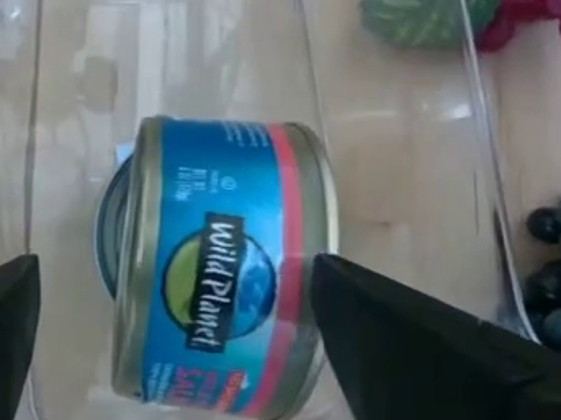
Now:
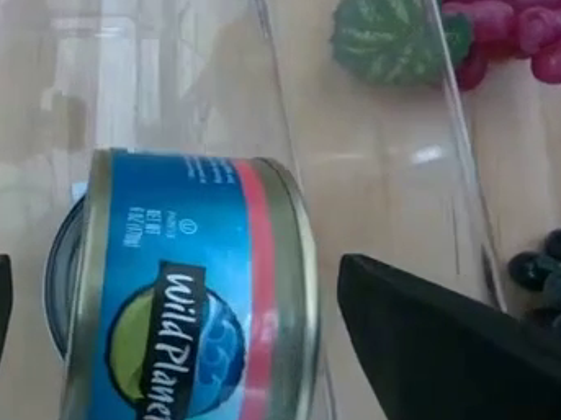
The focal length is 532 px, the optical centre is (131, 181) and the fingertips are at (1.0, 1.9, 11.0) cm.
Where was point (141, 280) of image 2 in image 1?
[190, 228]
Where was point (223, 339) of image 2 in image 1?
[258, 276]
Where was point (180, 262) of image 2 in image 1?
[223, 213]
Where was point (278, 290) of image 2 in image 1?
[305, 236]
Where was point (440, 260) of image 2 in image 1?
[459, 217]
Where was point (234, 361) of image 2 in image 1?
[267, 294]
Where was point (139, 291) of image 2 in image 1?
[188, 237]
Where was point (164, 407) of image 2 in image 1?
[209, 331]
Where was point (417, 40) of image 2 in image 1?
[443, 7]
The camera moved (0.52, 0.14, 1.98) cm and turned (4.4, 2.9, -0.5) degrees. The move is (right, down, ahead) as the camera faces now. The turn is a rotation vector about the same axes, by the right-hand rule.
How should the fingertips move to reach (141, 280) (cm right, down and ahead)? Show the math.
Match in image 1: (190, 228)
Lens distortion: small
Without the rotation = (190, 228) rotated by (-4.4, -2.9, 0.5) degrees = (163, 270)
Parallax in x = 163 - 141 = 22 px
Pixels from centre = 163 - 131 = 32 px
Depth = (focal length × move right - pixels from centre × move ahead) / parallax = (532 × 0.52 - 32 × 1.98) / 22 = (276.64 - 63.36) / 22 = 213.28 / 22 = 9.7 cm
Right of the camera = (x - centre x) × depth / focal length = (141 - 131) × 9.7 / 532 = 0.2 cm
Down from the camera = (y - centre y) × depth / focal length = (280 - 181) × 9.7 / 532 = 1.8 cm
From the fingertips = (right, down, depth) - fingertips = (0.2, 1.8, 9.7) - (1.0, 1.9, 11.0) = (-0.8, -0.1, -1.3) cm
Between the fingers? yes
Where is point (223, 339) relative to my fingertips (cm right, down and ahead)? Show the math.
Match in image 1: (258, 276)
Lens distortion: small
Without the rotation = (258, 276) rotated by (-4.4, -2.9, 0.5) degrees = (231, 319)
Parallax in y = 319 - 339 = -20 px
Pixels from centre = 319 - 181 = 138 px
Depth = (focal length × move down - pixels from centre × move ahead) / parallax = (532 × 0.14 - 138 × 1.98) / (-20) = (74.48 - 273.24) / (-20) = -198.76 / (-20) = 9.9 cm
Right of the camera = (x - centre x) × depth / focal length = (223 - 131) × 9.9 / 532 = 1.7 cm
Down from the camera = (y - centre y) × depth / focal length = (339 - 181) × 9.9 / 532 = 2.9 cm
From the fingertips = (right, down, depth) - fingertips = (1.7, 2.9, 9.9) - (1.0, 1.9, 11.0) = (0.7, 1.0, -1.1) cm
Between the fingers? yes
